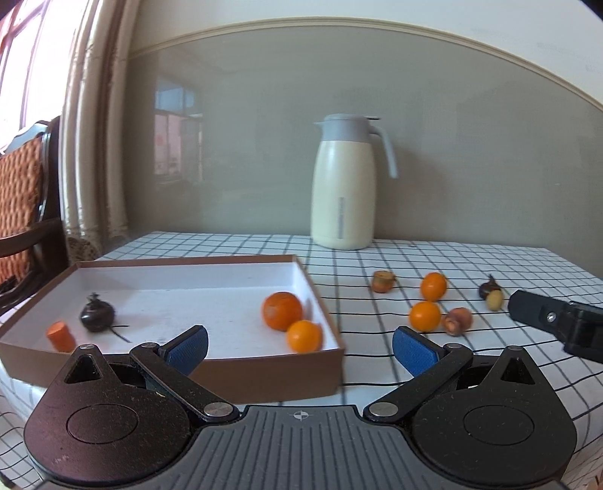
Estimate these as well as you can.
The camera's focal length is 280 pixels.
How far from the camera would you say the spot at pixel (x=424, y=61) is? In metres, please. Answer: It's roughly 0.510 metres from the lens.
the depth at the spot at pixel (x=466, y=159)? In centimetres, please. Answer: Depth: 57.2 centimetres.
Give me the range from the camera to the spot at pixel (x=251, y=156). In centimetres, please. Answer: Somewhere near 62.1 centimetres.
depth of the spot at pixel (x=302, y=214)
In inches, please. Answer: Roughly 25.6 inches.
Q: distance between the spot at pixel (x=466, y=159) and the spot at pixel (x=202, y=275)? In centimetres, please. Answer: Roughly 63.5 centimetres.
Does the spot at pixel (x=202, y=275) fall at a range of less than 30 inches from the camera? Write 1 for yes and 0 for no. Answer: 1
